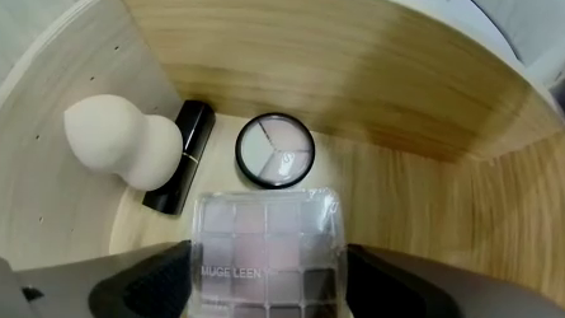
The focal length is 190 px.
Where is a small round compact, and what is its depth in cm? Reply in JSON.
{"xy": [276, 150], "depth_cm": 11.9}
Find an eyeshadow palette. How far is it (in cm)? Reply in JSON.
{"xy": [269, 265], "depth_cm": 8.6}
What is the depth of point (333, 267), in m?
0.082
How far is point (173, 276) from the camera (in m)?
0.068
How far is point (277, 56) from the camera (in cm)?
7.8
